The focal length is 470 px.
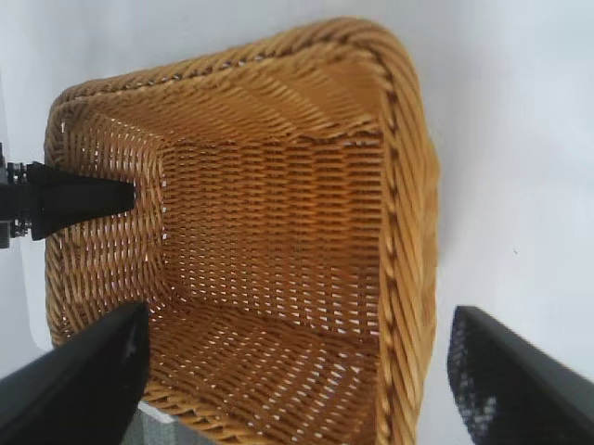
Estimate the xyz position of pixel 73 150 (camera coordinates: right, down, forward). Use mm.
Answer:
(-160, -44, 340)

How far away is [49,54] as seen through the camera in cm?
53.7

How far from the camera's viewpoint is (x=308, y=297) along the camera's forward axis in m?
0.328

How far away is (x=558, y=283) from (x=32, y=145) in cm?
58.0

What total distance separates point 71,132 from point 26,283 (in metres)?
0.406

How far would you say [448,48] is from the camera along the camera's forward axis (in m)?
0.261

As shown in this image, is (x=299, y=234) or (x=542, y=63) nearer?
(x=542, y=63)

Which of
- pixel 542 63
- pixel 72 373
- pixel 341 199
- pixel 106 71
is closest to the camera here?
pixel 72 373

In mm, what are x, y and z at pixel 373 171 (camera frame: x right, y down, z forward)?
(45, -25, 291)

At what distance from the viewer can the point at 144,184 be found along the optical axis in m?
0.387

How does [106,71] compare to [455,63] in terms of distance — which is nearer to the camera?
[455,63]

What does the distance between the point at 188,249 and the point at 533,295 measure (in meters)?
0.263

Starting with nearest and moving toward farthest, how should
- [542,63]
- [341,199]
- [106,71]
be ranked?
[542,63] < [341,199] < [106,71]

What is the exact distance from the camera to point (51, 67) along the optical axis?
1.762 feet

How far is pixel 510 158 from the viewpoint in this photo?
24.7 centimetres

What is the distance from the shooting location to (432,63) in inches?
10.53

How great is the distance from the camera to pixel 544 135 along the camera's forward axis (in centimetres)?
23.7

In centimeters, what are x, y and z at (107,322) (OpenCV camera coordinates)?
(-4.1, 2.4, 10.3)

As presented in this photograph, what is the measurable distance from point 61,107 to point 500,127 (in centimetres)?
28.1

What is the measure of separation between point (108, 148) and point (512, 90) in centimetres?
27.7

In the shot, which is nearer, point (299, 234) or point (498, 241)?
point (498, 241)

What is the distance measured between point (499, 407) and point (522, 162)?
0.579 feet

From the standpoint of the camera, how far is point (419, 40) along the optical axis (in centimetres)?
27.0
